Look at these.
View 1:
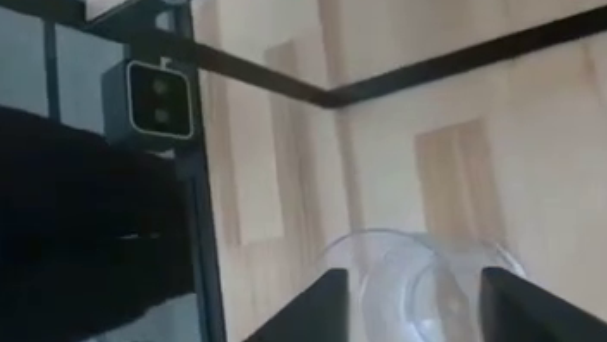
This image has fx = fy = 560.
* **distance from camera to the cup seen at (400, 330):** 0.272 metres
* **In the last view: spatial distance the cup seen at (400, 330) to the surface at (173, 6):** 0.182 metres
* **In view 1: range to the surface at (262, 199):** 0.332 metres
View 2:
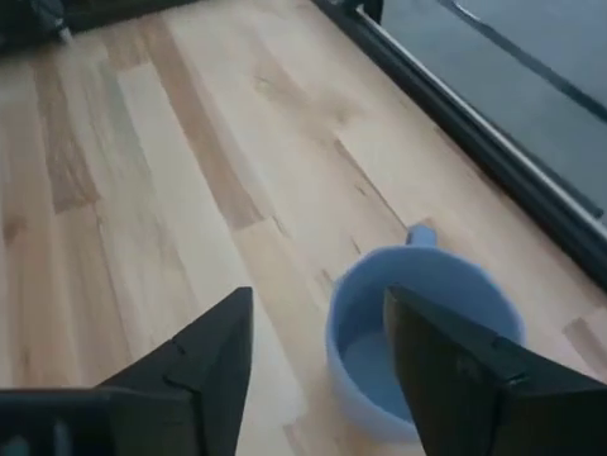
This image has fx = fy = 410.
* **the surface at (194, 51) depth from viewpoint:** 0.479 metres
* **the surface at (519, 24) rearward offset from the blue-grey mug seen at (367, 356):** 1.841 metres
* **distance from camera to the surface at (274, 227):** 0.337 metres
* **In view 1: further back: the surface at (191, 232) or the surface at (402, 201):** the surface at (191, 232)
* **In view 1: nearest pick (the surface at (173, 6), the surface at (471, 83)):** the surface at (173, 6)
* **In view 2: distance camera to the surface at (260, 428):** 0.251 metres
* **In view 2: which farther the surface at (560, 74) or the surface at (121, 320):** the surface at (560, 74)
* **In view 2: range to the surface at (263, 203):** 0.351 metres
